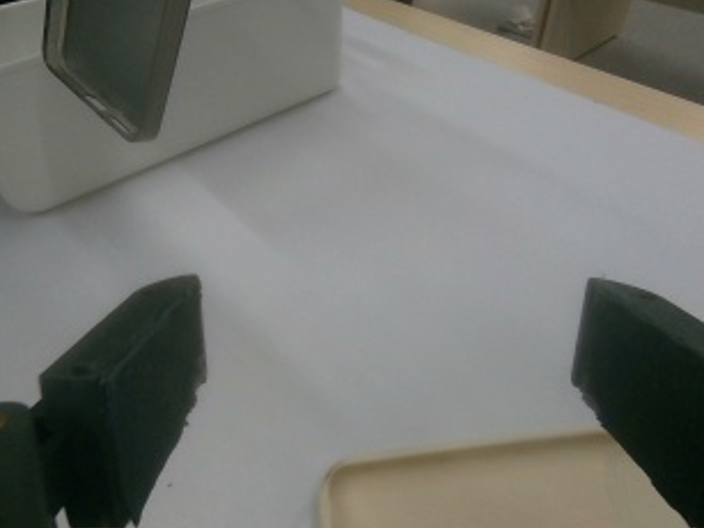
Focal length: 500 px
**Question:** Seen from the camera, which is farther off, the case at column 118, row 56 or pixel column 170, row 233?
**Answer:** pixel column 170, row 233

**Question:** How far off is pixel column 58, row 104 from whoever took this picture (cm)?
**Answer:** 28.5 centimetres

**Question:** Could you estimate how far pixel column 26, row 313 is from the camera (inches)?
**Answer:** 10.5 inches

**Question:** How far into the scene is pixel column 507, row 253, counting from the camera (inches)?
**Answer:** 11.2 inches

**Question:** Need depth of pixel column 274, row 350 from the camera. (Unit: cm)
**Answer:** 24.5 centimetres

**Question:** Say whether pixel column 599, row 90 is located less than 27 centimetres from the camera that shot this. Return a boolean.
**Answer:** false

